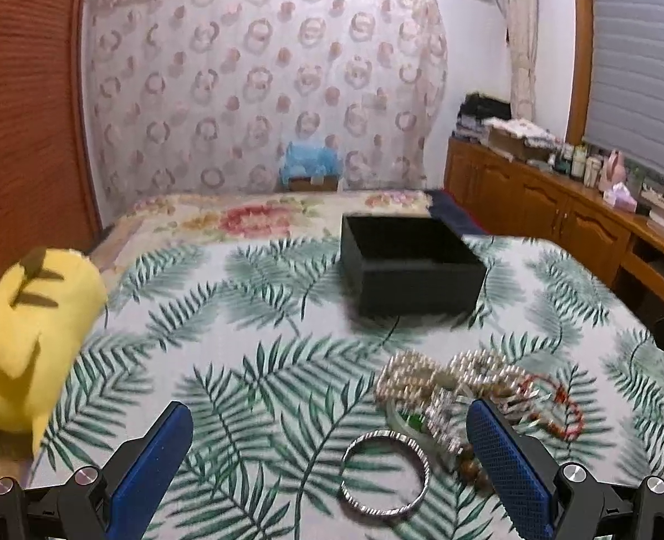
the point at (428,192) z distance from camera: 1.62 m
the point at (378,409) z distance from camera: 0.24 m
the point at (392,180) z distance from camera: 2.29 m
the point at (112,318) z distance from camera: 0.31 m
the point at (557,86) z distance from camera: 1.58 m
